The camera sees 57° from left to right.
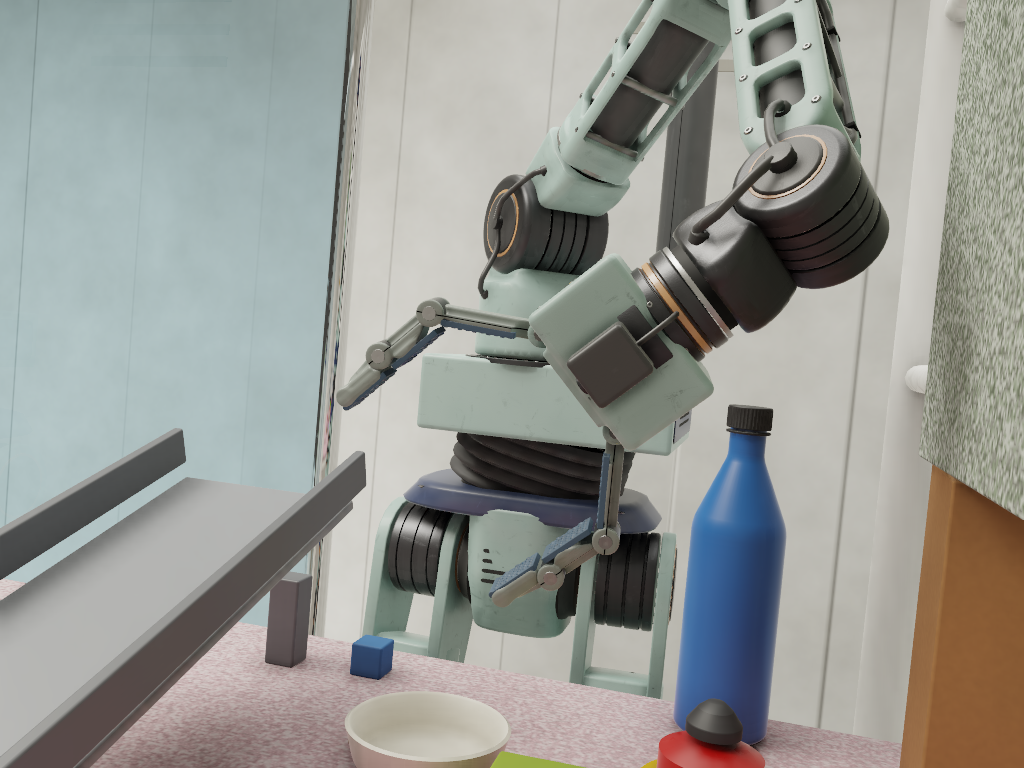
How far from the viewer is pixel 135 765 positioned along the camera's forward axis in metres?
0.562

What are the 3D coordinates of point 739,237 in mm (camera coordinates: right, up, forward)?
(118, 76, 490)

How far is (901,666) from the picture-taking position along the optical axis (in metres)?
1.042

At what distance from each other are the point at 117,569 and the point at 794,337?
4.436 ft

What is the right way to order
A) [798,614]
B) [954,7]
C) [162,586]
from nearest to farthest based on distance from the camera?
1. [162,586]
2. [954,7]
3. [798,614]

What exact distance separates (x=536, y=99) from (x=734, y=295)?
4.603ft

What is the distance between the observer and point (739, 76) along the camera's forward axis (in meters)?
0.573

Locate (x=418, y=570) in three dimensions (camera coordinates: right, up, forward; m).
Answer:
(-0.108, -0.215, 1.082)

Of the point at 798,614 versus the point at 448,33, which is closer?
the point at 798,614

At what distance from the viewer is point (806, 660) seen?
169.6cm

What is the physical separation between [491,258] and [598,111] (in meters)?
0.202

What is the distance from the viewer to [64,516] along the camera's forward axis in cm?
59.8

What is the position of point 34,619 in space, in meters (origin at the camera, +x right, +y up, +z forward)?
(-0.270, -0.133, 0.532)

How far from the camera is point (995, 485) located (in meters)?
0.409

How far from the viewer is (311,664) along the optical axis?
754 millimetres

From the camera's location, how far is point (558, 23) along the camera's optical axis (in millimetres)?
1792

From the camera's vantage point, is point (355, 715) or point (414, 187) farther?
point (414, 187)

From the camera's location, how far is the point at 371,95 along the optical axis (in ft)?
6.222

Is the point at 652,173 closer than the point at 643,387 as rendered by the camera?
No

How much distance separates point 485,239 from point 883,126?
95.4 centimetres

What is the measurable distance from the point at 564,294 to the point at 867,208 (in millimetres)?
164

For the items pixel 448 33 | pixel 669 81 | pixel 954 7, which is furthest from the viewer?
pixel 448 33

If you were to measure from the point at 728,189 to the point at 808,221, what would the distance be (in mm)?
1289
